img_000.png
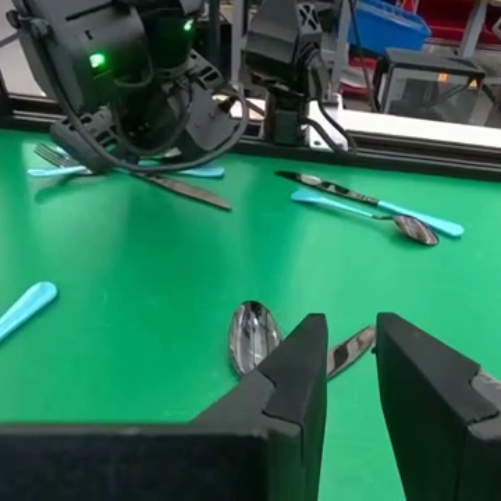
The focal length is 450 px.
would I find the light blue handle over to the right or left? left
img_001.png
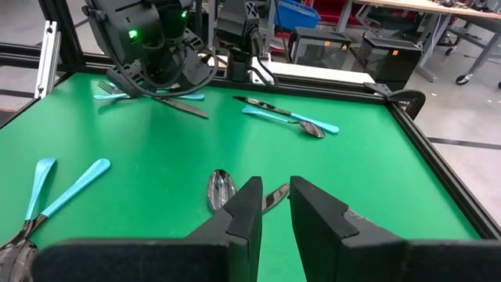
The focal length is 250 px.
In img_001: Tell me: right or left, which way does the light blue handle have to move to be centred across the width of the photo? right
